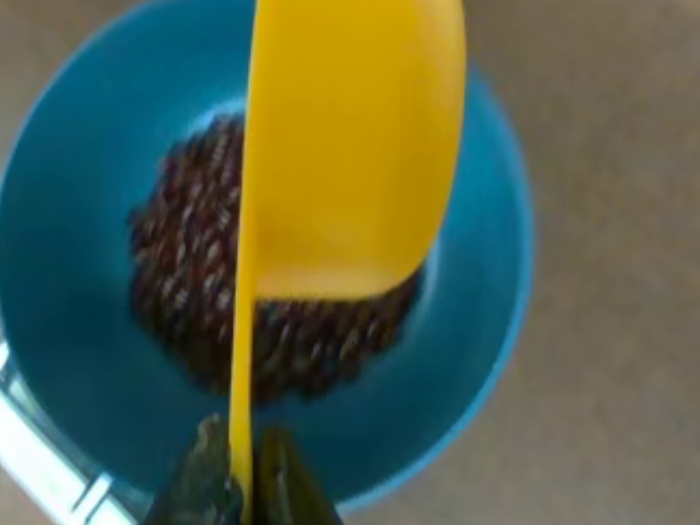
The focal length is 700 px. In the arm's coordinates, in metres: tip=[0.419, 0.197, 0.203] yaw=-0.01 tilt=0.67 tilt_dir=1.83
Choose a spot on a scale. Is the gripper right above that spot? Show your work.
Scale: at (91, 502)
Where the gripper would land: (349, 385)
Offset right in the picture ≈ -0.111 m
Offset up in the picture ≈ -0.051 m
Picture right, in the arm's axes = (cos(yaw), sin(yaw)) = (cos(-0.01), sin(-0.01)) = (1.000, -0.010)
Picture up, in the arm's axes = (-sin(yaw), cos(yaw)) = (0.010, 1.000)
Move = offset right × picture right + offset up × picture up = -0.111 × (1.000, -0.010) + (-0.051) × (0.010, 1.000) = (-0.112, -0.050) m
Goal = tip + move = (0.419, 0.197) + (-0.112, -0.050) = (0.307, 0.147) m
Length of the move = √((-0.112)² + (-0.050)²) = 0.123 m
Lined up (within 0.02 m)? 0.123 ≥ 0.02, so no
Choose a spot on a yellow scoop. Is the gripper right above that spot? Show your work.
Yellow scoop: at (359, 63)
Where the gripper would land: (349, 385)
Offset right in the picture ≈ 0.016 m
Offset up in the picture ≈ 0.054 m
Picture right, in the arm's axes = (cos(yaw), sin(yaw)) = (cos(-0.01), sin(-0.01)) = (1.000, -0.010)
Picture up, in the arm's axes = (-sin(yaw), cos(yaw)) = (0.010, 1.000)
Move = offset right × picture right + offset up × picture up = 0.016 × (1.000, -0.010) + 0.054 × (0.010, 1.000) = (0.017, 0.054) m
Goal = tip + move = (0.419, 0.197) + (0.017, 0.054) = (0.436, 0.251) m
Length of the move = √(0.017² + 0.054²) = 0.057 m
Lined up (within 0.02 m)? 0.057 ≥ 0.02, so no
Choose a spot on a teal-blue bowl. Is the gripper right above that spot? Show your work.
Teal-blue bowl: at (154, 76)
Where the gripper would land: (349, 385)
Offset right in the picture ≈ -0.067 m
Offset up in the picture ≈ 0.113 m
Picture right, in the arm's axes = (cos(yaw), sin(yaw)) = (cos(-0.01), sin(-0.01)) = (1.000, -0.010)
Picture up, in the arm's axes = (-sin(yaw), cos(yaw)) = (0.010, 1.000)
Move = offset right × picture right + offset up × picture up = -0.067 × (1.000, -0.010) + 0.113 × (0.010, 1.000) = (-0.066, 0.114) m
Goal = tip + move = (0.419, 0.197) + (-0.066, 0.114) = (0.353, 0.311) m
Length of the move = √((-0.066)² + 0.114²) = 0.132 m
Lined up (within 0.02 m)? 0.132 ≥ 0.02, so no
